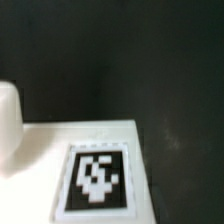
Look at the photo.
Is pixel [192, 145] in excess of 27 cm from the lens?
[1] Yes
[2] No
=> 2
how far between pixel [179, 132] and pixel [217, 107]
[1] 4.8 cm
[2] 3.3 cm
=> 2
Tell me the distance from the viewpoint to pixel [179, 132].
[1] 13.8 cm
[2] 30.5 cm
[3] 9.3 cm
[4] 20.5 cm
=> 1
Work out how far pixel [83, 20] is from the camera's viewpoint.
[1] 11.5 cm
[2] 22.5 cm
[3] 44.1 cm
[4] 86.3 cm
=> 1
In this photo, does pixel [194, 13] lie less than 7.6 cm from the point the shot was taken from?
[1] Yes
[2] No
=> 2
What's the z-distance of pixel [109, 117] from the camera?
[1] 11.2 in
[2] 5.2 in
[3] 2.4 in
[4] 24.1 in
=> 2
